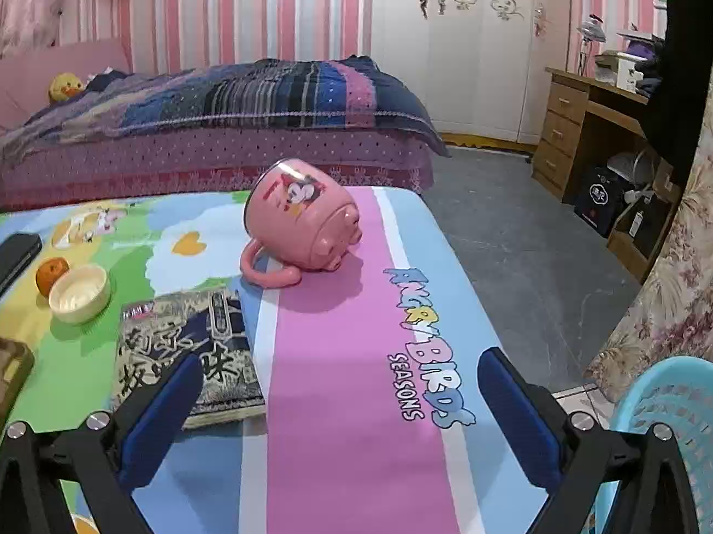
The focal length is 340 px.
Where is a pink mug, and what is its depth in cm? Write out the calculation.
Pixel: (299, 215)
Edge pixels: (253, 282), (332, 179)
Apparent size = √((332 - 253)² + (282 - 179)²) = 130 px
Physical size ≈ 9.9 cm
Distance from the camera = focal length · physical size / apparent size = 340 · 9.9 / 130 = 25.9 cm
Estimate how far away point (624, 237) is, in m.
1.13
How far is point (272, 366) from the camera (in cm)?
19.6
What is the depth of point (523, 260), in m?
1.15
